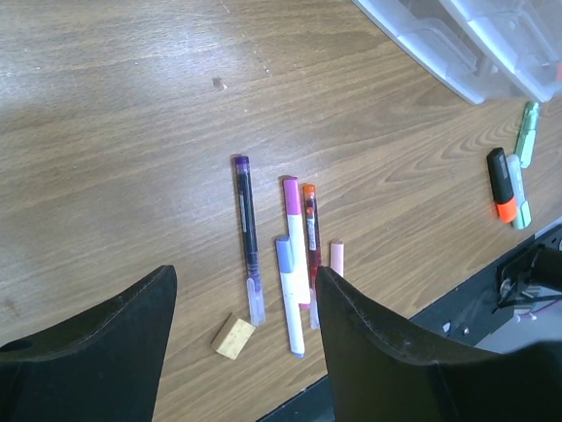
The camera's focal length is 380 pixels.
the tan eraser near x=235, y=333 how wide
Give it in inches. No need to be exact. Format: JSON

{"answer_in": 1}

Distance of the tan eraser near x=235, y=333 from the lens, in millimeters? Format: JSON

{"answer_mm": 311}

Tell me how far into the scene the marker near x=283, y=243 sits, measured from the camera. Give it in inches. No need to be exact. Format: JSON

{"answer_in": 13}

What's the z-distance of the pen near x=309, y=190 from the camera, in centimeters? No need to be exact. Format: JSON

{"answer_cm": 32}

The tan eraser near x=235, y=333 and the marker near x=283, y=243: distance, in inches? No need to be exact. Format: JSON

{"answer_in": 3}

